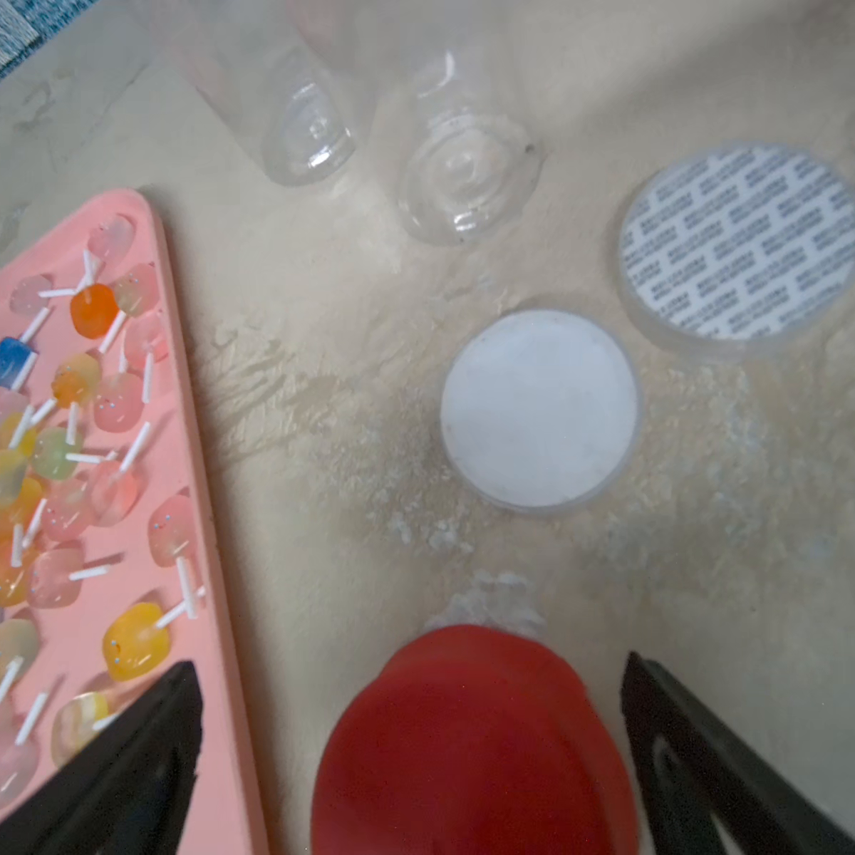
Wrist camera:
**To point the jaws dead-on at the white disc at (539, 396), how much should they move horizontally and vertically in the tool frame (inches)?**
Right 1.3 inches, up 1.3 inches

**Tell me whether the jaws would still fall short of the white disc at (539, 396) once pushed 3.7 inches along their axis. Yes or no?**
No

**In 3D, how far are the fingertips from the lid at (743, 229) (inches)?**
5.3 inches

